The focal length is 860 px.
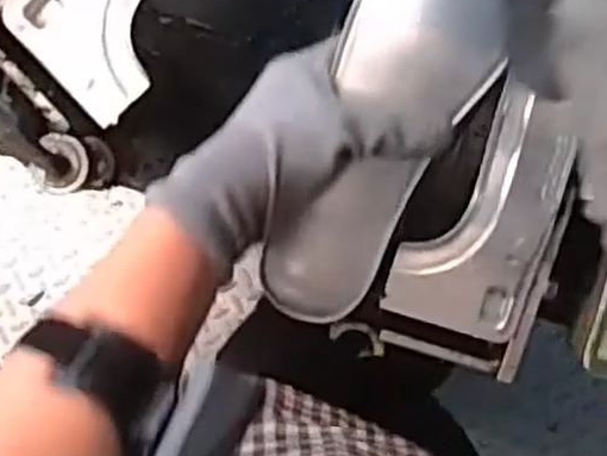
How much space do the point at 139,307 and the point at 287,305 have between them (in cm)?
12.3

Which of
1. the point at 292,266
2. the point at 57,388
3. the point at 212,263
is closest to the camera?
the point at 57,388

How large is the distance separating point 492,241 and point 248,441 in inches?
8.78

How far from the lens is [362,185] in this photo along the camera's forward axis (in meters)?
0.485

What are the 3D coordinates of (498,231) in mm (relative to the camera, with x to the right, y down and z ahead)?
(112, 2, 489)

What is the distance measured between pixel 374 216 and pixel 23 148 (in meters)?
0.202

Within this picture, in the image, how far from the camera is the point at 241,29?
67.4cm

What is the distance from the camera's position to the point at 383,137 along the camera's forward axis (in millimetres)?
444

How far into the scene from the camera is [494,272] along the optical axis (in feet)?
1.620

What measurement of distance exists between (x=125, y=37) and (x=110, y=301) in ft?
0.592

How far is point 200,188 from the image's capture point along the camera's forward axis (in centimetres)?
42.3

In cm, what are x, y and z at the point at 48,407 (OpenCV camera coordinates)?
(-10.4, 7.4, 36.4)

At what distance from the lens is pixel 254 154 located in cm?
43.0

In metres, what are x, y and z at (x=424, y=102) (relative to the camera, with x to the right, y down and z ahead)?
(0.064, -0.066, 0.454)

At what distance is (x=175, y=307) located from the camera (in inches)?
15.88

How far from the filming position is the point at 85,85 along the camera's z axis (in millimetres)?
508

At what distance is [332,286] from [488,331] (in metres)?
0.096

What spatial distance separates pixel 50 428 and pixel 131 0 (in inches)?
9.96

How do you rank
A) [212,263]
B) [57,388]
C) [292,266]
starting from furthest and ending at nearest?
[292,266] → [212,263] → [57,388]

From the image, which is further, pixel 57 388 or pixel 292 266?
pixel 292 266

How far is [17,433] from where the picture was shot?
356 mm

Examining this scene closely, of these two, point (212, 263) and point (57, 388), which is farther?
point (212, 263)
